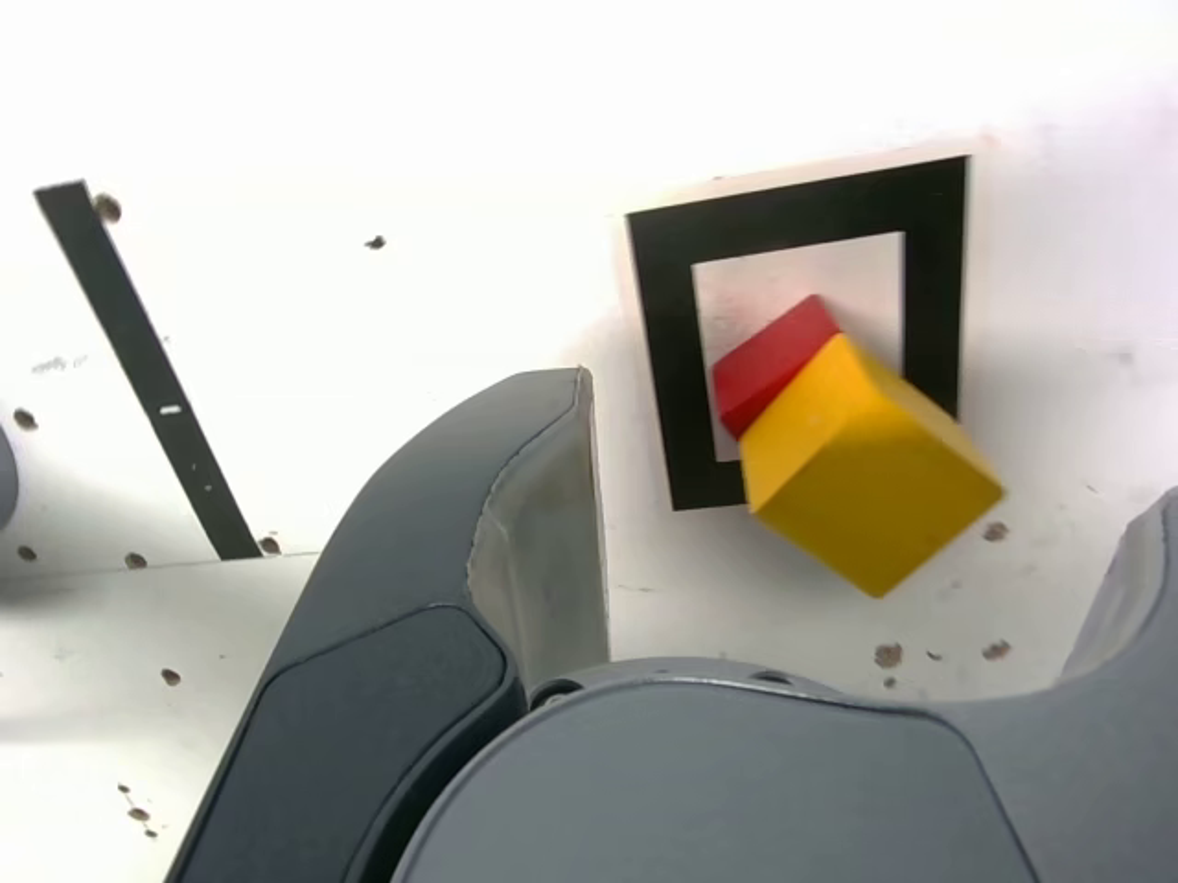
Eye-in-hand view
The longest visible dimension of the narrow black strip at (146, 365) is 0.147 meters.
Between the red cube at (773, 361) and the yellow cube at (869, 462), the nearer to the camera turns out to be the yellow cube.
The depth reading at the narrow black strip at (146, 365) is 0.258 meters.
